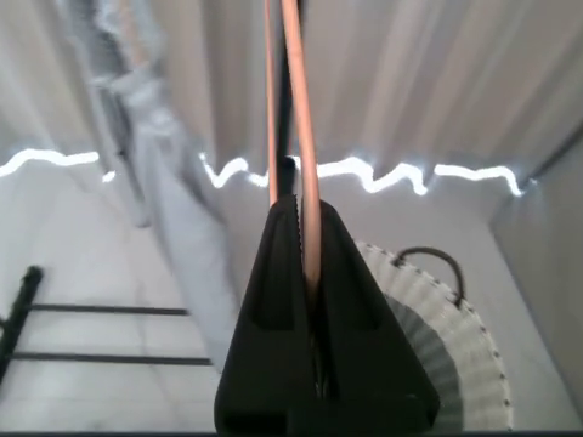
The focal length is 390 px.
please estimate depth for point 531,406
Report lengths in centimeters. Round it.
About 113 centimeters
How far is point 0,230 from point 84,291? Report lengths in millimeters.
About 398 millimeters
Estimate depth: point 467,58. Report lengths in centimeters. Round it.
About 119 centimeters
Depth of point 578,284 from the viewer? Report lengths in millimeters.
About 1163 millimeters
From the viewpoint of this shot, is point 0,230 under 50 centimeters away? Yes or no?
No
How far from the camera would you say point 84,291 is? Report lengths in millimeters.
About 1161 millimeters
